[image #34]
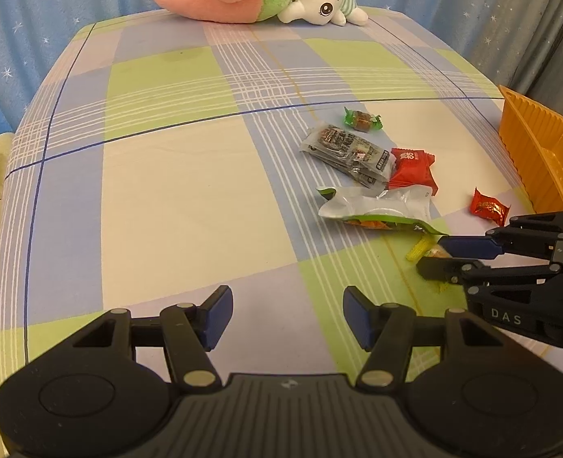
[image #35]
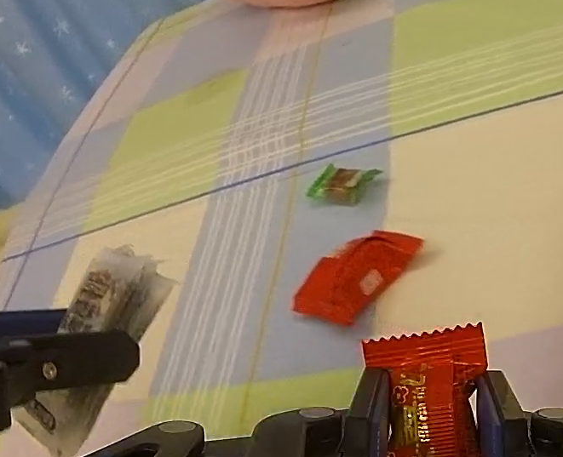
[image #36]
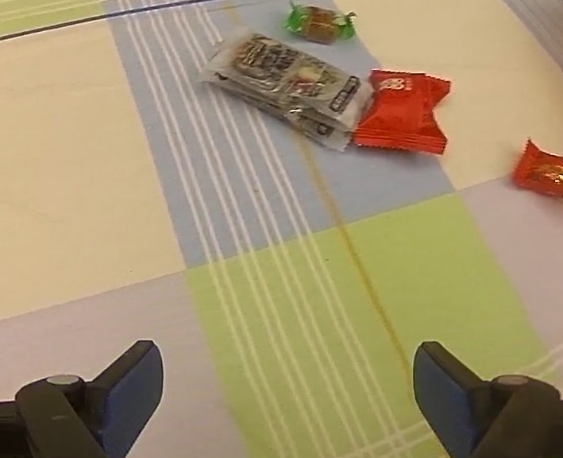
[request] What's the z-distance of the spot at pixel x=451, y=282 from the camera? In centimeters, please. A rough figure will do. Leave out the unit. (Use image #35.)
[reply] 32
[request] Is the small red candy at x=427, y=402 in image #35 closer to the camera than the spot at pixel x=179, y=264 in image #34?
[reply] Yes
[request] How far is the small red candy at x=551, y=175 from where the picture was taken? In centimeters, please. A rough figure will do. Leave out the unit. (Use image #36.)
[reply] 31
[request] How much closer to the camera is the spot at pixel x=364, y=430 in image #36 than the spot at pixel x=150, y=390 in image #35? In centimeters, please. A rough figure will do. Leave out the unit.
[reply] 15
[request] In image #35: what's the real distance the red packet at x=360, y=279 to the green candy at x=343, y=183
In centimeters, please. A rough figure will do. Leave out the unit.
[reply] 9
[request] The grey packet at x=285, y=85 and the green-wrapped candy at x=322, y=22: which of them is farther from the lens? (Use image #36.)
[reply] green-wrapped candy
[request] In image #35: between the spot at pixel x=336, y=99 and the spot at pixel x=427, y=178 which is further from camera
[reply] spot at pixel x=336, y=99
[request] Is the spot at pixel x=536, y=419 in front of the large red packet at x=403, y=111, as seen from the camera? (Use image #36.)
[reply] Yes
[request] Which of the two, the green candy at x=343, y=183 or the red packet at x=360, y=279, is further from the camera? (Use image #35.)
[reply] green candy
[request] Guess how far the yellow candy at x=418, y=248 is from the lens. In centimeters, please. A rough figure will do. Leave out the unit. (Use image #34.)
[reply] 23
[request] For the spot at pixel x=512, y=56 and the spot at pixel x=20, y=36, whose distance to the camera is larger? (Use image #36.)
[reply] spot at pixel x=512, y=56
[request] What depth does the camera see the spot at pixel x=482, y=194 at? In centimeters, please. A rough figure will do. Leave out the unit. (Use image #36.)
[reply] 31
